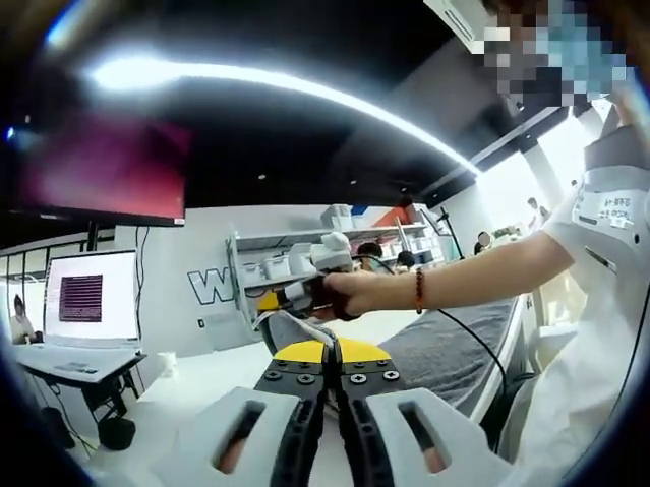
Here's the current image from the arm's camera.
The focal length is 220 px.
For pixel <280, 231> and pixel <372, 323>, whose distance to the camera is larger?
=> pixel <280, 231>
At what distance from the camera does pixel <213, 271> appear, in meters?
=> 2.63
Kindly provide the distance between pixel <439, 108> and pixel <213, 271>. (Unit: meters)
=> 4.11
Which of these is closer to the viewer: pixel <445, 218> or pixel <200, 113>?
=> pixel <200, 113>
What distance separates pixel <455, 353> from the camera, in meters?
=> 0.28
I want to know how far pixel <439, 108> is from the camera. (Unit: meters)
=> 2.48
